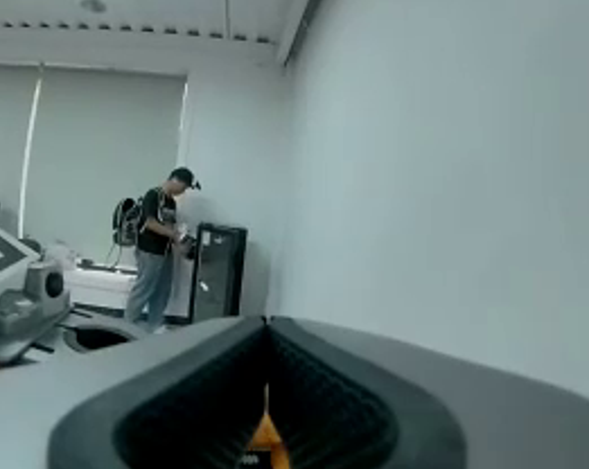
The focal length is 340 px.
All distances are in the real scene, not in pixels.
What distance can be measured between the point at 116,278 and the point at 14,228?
4.269 feet

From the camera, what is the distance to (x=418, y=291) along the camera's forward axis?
886 mm

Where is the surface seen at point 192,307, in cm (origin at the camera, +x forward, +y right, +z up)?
(260.8, -77.3, -58.3)

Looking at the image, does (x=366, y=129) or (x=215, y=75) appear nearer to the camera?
(x=366, y=129)

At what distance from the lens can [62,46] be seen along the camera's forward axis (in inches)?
105.48

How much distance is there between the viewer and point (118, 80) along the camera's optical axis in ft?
9.756

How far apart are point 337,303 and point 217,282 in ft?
4.389

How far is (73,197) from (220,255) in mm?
1800

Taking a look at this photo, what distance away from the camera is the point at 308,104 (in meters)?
2.345

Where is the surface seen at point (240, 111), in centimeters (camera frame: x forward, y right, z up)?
(309.5, -52.2, 117.5)

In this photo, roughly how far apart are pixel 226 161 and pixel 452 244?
2.676m

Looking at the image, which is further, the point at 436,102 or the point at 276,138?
the point at 276,138

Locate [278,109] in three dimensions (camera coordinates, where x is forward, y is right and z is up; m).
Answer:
(3.134, -0.148, 1.207)

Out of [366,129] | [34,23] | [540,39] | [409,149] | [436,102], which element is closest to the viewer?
[540,39]

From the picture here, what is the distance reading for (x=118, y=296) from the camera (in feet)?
10.308

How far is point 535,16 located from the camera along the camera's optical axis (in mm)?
449

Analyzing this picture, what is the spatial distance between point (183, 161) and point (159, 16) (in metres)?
1.380

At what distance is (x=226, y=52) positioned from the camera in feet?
9.795

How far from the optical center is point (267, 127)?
3.140m

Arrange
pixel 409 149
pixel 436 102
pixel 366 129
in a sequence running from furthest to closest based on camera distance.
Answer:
1. pixel 366 129
2. pixel 409 149
3. pixel 436 102

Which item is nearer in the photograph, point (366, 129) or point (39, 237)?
point (366, 129)

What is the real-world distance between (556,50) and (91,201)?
364.7 cm

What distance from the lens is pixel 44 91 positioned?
112.36 inches
